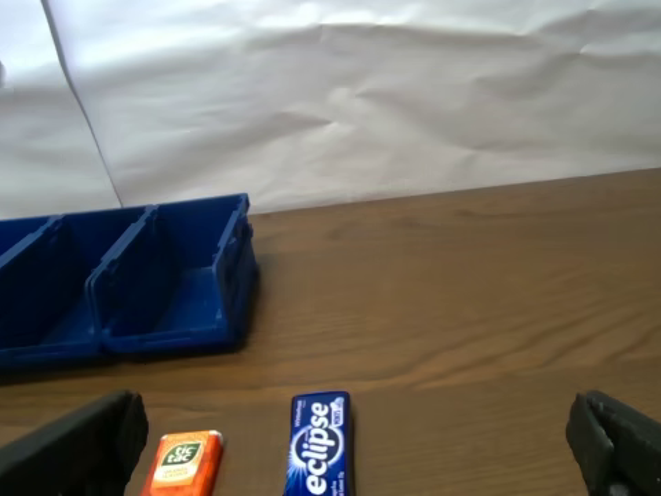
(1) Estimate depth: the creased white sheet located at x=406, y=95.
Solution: 553 millimetres
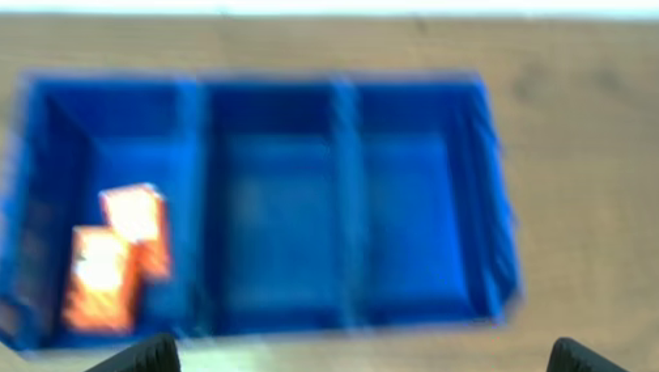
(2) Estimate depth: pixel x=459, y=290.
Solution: 320 millimetres
